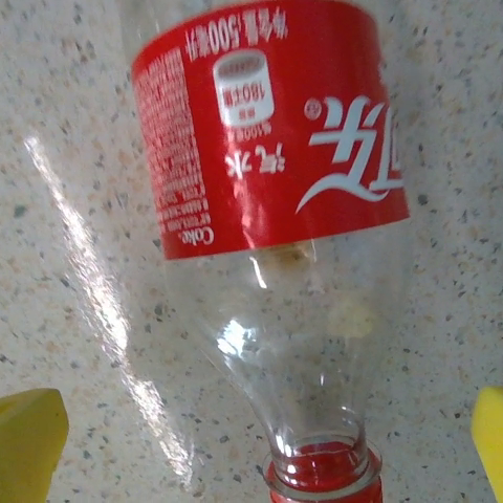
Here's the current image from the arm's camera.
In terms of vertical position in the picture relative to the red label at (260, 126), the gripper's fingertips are further down.
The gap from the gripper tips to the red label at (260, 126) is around 0.06 meters.
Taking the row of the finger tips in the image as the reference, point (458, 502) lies below it.
